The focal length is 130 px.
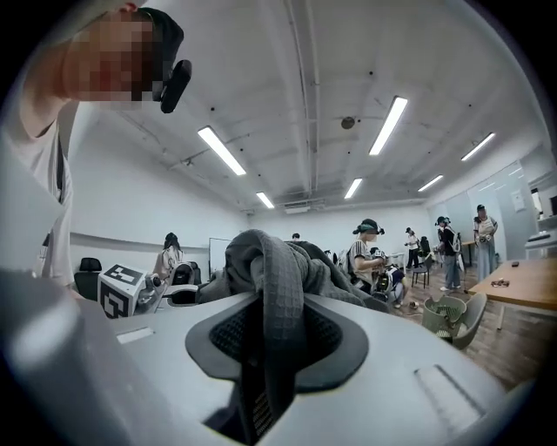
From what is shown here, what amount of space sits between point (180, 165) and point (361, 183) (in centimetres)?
579.3

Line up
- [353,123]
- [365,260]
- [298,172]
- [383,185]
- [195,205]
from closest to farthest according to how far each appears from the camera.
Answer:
1. [365,260]
2. [353,123]
3. [195,205]
4. [298,172]
5. [383,185]

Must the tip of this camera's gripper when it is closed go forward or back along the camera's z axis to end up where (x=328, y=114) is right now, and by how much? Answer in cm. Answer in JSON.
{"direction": "forward", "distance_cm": 183.5}

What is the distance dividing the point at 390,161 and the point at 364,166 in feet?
2.873

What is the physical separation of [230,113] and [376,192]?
5242mm

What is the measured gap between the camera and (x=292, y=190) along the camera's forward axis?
15.115 ft

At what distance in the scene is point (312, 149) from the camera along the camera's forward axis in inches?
108.57

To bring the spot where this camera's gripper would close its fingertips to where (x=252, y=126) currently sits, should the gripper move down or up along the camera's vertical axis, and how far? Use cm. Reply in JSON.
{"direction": "up", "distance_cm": 186.5}

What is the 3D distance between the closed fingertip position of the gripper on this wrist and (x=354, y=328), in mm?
73

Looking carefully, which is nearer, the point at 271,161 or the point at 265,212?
the point at 271,161

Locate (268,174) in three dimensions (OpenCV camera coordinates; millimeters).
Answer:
(-284, -1455, 3604)

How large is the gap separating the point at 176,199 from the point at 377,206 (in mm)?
6466

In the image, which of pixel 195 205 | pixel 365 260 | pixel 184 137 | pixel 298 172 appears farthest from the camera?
pixel 298 172

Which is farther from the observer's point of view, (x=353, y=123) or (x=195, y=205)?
(x=195, y=205)

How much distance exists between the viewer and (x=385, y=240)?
4.196 metres

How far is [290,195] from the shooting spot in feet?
16.297

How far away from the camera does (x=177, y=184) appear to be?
8.292 ft

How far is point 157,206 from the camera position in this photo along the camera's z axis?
2036 mm

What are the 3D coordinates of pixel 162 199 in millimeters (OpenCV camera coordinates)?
(-2363, -545, 2150)

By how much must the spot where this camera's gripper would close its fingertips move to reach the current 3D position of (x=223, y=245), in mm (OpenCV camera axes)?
(-1589, 509, 3526)

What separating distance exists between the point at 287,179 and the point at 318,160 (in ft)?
3.697

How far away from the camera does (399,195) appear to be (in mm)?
3953

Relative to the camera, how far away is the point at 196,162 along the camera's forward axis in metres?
2.555

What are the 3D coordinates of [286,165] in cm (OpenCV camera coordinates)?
(21.7, -159.3, 327.6)

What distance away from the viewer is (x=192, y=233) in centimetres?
292.4

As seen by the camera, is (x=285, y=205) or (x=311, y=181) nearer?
(x=311, y=181)

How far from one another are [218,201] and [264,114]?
2950 mm
